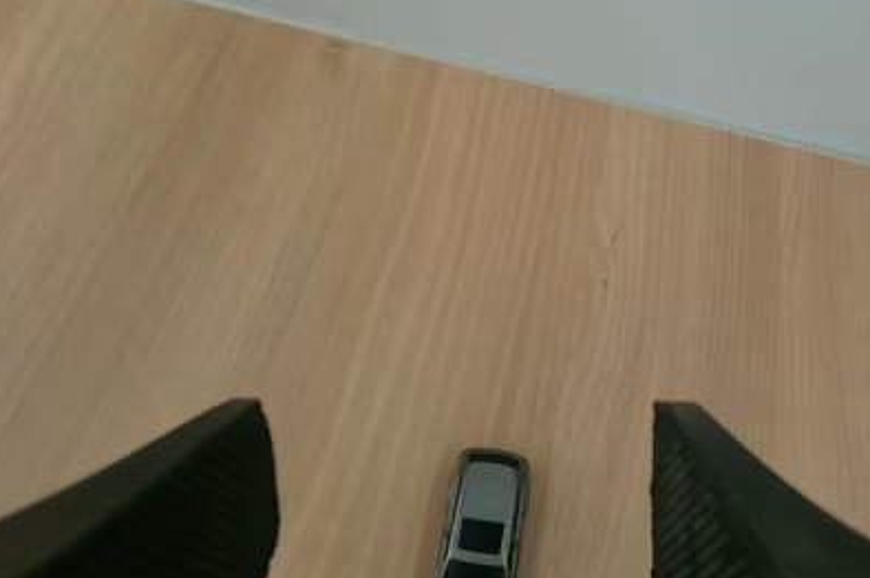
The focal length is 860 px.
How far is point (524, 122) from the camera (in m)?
0.390
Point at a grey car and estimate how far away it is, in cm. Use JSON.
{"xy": [489, 497], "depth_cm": 27.7}
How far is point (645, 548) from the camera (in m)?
0.298
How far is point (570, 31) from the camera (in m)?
0.373
